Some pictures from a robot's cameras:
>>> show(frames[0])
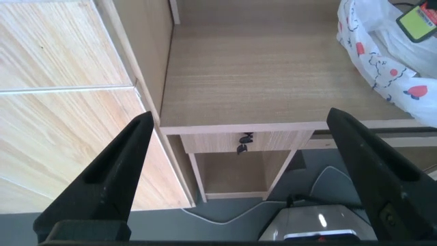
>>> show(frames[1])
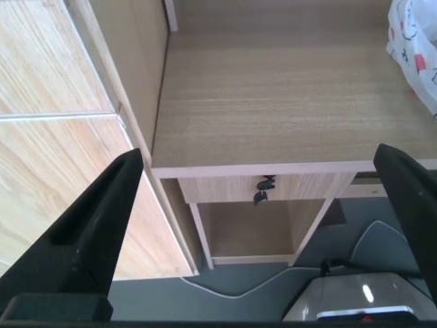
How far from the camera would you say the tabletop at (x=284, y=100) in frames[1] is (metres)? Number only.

0.496

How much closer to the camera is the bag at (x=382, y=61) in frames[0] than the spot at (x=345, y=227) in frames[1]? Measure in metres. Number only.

0.722

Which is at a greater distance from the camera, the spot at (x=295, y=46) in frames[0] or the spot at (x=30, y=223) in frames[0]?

spot at (x=30, y=223) in frames[0]

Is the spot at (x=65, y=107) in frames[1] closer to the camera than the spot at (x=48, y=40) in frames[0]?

no

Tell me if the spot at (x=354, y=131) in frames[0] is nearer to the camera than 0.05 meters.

no

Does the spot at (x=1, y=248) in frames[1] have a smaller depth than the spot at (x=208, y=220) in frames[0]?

yes

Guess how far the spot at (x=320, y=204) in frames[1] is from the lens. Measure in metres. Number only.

0.636

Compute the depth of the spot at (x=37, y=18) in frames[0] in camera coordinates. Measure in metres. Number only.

0.240

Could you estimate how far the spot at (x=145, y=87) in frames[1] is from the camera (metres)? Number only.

0.422

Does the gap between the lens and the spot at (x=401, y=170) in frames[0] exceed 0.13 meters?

no

